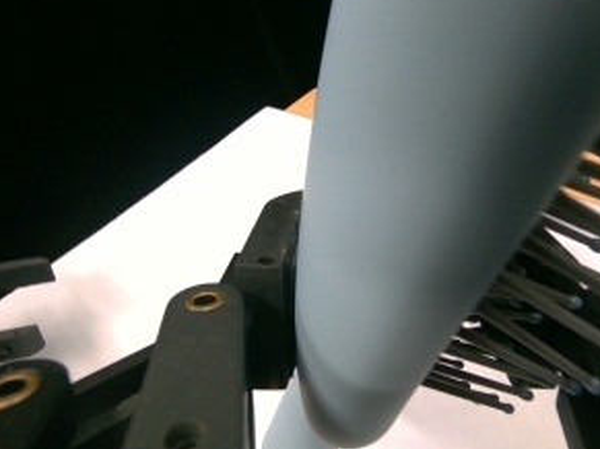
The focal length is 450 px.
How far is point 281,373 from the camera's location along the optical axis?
8.2 centimetres

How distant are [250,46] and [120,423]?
1391 millimetres

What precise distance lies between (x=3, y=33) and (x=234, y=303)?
1.096m

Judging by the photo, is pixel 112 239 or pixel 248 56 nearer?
pixel 112 239

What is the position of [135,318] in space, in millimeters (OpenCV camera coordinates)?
(-146, 84, 422)

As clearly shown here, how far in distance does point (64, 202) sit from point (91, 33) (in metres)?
0.385

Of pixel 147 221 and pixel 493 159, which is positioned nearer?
pixel 493 159

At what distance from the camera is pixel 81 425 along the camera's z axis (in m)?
0.067

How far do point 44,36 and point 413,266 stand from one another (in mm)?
1137

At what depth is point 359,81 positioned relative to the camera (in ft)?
0.152

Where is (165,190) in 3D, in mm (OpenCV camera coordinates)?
(-160, -42, 564)

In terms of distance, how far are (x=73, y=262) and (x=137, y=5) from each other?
0.798 m

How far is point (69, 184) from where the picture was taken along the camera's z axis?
109.2 cm

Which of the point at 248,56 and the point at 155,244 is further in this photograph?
the point at 248,56

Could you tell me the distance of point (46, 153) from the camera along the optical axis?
104.1 cm

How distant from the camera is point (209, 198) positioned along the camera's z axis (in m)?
0.519

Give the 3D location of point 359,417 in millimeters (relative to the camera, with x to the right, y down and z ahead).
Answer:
(11, 36, 83)

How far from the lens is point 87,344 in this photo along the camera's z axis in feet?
1.372

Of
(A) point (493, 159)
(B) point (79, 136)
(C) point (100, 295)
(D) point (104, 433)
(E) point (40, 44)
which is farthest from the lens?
(B) point (79, 136)

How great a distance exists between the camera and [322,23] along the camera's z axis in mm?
1482

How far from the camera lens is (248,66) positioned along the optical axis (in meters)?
1.354

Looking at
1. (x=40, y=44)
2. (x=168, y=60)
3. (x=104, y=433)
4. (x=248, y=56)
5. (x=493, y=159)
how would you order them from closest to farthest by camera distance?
(x=493, y=159)
(x=104, y=433)
(x=40, y=44)
(x=168, y=60)
(x=248, y=56)

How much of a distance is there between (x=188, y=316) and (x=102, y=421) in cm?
1.8
